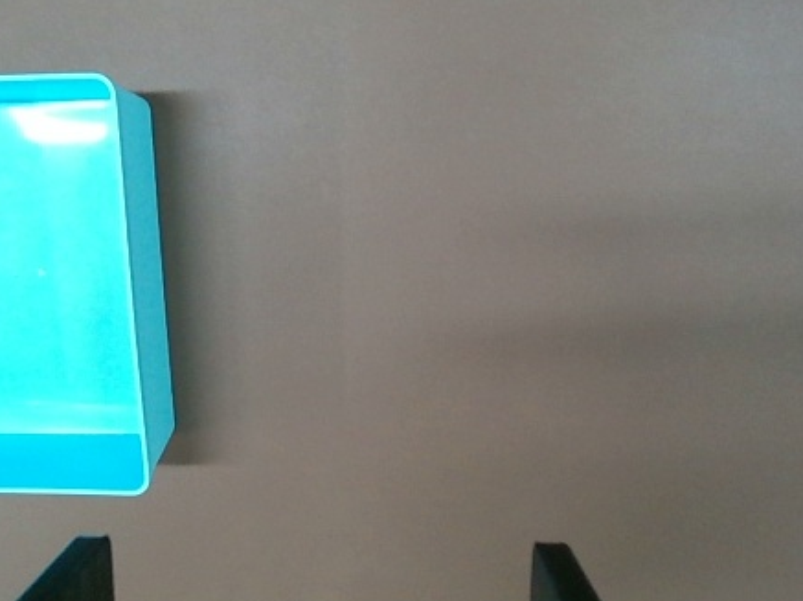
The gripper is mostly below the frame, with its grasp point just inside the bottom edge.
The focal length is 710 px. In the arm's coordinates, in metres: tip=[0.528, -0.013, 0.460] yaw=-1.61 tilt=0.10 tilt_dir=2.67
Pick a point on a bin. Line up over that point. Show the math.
Bin: pixel (140, 307)
Where the gripper would land: (378, 287)
Error right in the picture: about -0.184 m
Error up in the picture: about -0.002 m
Picture right, in the arm's axes = (cos(yaw), sin(yaw)) = (cos(-1.61), sin(-1.61)) = (-0.039, -0.999)
Picture up, in the arm's axes = (-sin(yaw), cos(yaw)) = (0.999, -0.039)
Move = error right * picture right + error up * picture up = -0.184 * (-0.039, -0.999) + (-0.002) * (0.999, -0.039) = (0.005, 0.184) m
Target = tip + move = (0.528, -0.013) + (0.005, 0.184) = (0.533, 0.171) m
Distance to move = sqrt(0.005^2 + 0.184^2) = 0.184 m
Lined up to begin with (within 0.02 m)? 0.184 >= 0.02, so no
